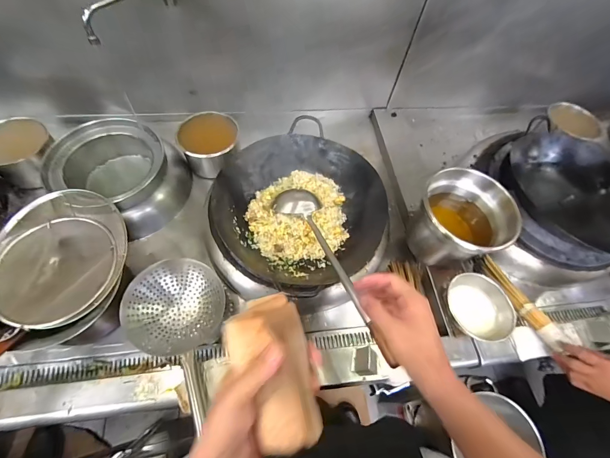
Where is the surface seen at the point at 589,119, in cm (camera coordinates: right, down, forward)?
(101.1, -38.7, 105.2)

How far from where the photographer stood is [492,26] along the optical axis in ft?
3.325

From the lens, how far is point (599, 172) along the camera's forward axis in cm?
85.8

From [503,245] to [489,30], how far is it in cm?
81.2

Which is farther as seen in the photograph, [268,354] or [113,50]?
[113,50]

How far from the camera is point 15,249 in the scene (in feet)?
2.083

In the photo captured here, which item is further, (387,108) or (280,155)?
(387,108)

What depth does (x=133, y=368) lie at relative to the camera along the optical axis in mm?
717

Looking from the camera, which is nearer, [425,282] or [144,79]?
[425,282]

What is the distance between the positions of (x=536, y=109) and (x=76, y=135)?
1.577 meters

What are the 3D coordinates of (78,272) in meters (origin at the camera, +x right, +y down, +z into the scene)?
(-0.506, 0.096, 0.662)

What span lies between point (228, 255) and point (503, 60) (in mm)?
1193

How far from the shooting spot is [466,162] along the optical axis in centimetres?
97.1

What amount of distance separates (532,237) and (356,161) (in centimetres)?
54.7

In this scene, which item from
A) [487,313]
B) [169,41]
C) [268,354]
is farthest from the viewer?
[169,41]

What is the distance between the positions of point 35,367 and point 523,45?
172.7cm

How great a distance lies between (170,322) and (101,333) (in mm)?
172

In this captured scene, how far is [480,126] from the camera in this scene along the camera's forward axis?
116.4 cm

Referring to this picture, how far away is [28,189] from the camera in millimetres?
892

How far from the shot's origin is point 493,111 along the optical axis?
1194 millimetres

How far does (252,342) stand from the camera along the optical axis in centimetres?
28.7

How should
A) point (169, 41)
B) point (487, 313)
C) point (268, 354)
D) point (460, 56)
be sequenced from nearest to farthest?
point (268, 354)
point (487, 313)
point (169, 41)
point (460, 56)

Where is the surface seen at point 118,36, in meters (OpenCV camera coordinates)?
(-0.578, -0.598, 0.921)
